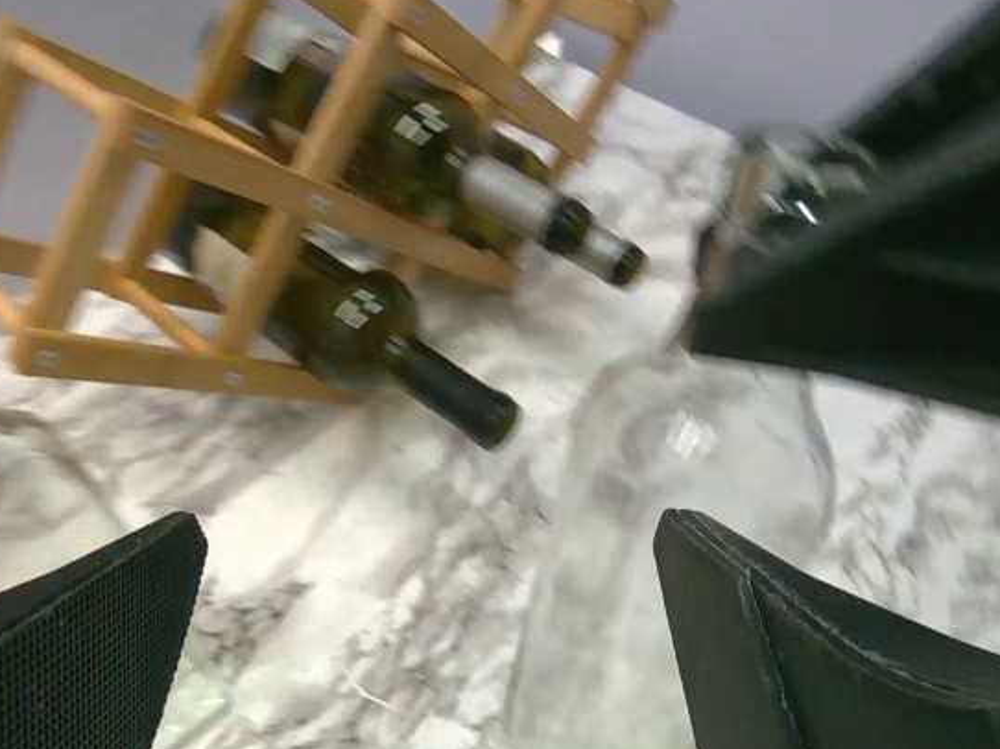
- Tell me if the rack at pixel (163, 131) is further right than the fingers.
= nope
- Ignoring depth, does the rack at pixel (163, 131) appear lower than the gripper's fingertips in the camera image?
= nope
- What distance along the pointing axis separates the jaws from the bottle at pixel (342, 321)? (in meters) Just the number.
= 0.247
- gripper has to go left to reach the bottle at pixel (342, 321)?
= yep
